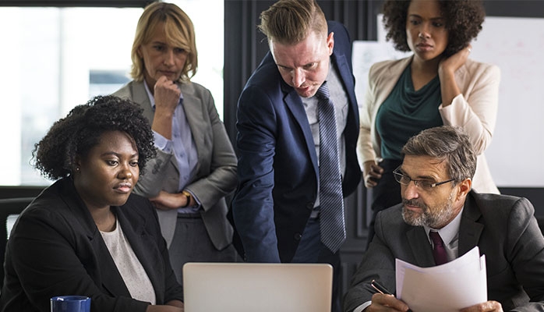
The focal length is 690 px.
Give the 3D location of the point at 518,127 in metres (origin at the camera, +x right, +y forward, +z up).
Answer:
(1.42, 3.97, 0.16)

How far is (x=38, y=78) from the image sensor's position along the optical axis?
13.0 ft

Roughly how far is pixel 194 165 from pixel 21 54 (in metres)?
1.66

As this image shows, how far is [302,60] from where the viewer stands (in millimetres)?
2373

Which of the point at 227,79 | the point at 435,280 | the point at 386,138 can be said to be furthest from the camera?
the point at 227,79

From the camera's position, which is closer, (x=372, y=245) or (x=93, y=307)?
(x=93, y=307)

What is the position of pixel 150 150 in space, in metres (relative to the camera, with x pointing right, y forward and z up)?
(-0.43, 2.47, 0.02)

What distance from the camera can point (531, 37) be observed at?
393 cm

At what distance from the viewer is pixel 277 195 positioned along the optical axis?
264 cm

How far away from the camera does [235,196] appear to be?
8.46 feet

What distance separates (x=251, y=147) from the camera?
99.3 inches

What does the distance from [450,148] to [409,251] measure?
0.36 m

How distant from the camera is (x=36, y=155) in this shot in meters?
2.35

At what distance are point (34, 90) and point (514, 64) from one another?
2748 millimetres

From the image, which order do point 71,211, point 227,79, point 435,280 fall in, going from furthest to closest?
point 227,79, point 71,211, point 435,280

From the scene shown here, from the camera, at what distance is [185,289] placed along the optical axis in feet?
5.20

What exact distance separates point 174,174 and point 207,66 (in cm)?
128

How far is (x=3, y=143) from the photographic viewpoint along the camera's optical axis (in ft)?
13.1

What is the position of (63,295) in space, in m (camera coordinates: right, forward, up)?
(-0.60, 1.99, -0.40)

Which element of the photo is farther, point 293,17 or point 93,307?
point 293,17

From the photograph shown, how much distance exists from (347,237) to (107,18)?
1.86 m

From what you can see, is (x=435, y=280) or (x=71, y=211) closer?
(x=435, y=280)

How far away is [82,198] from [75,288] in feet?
1.19
